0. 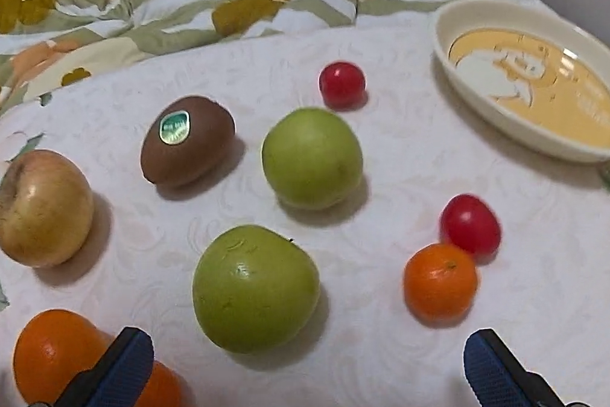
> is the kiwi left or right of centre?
Left
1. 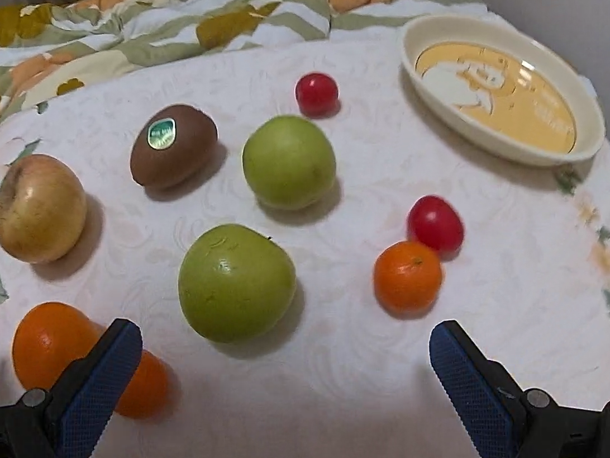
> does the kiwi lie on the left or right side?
Left
